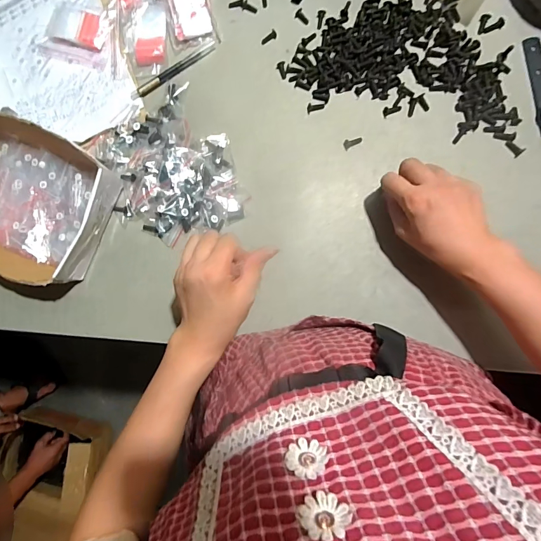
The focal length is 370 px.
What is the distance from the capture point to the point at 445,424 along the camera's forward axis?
24.4 cm

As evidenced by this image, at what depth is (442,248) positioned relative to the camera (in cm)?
42.3

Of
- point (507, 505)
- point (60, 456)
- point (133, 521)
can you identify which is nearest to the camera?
point (507, 505)

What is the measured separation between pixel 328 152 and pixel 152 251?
0.272 meters

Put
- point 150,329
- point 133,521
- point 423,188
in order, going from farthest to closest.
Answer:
point 150,329 → point 423,188 → point 133,521

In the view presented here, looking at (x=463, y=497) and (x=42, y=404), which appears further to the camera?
(x=42, y=404)

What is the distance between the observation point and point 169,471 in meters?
0.382

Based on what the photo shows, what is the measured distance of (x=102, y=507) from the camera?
344 millimetres

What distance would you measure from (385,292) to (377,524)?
1.021 feet

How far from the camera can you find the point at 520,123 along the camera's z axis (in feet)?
1.667

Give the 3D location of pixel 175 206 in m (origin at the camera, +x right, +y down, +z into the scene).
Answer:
(-0.131, -0.088, 0.482)

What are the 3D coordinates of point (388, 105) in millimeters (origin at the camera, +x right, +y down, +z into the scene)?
(148, -218, 506)

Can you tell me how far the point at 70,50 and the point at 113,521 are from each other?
1.973 feet

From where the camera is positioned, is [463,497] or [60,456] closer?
[463,497]

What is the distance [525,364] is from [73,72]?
685 millimetres

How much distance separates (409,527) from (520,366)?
12.64 inches

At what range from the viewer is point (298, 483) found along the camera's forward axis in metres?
0.244

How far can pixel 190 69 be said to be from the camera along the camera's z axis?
0.502m

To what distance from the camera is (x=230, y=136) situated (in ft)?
1.652

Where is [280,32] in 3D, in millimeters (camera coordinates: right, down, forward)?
(10, -335, 509)

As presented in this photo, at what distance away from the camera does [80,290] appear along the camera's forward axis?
0.486m

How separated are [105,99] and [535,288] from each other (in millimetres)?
561
